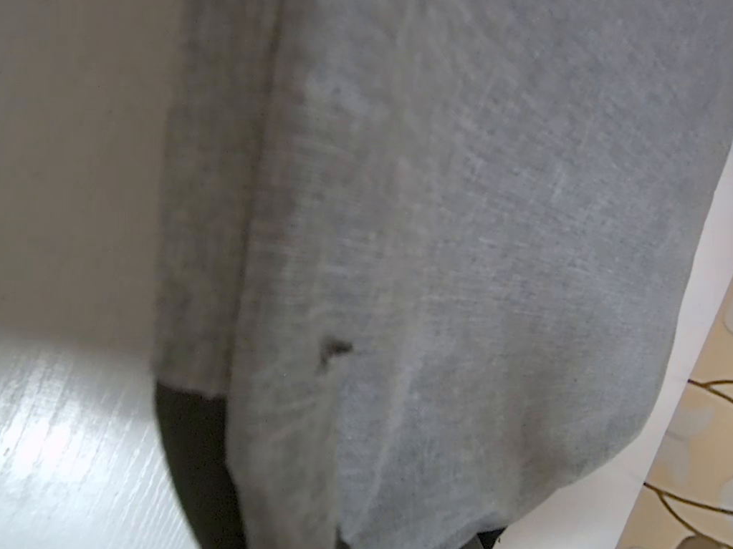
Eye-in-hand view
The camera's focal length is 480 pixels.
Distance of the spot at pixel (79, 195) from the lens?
I'd estimate 10.2 centimetres.
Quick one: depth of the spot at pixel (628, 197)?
Maybe 18.8 centimetres.
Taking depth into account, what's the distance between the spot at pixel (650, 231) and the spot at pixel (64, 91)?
The distance is about 22.5 centimetres.
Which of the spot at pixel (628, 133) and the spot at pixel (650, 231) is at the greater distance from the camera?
That's the spot at pixel (650, 231).
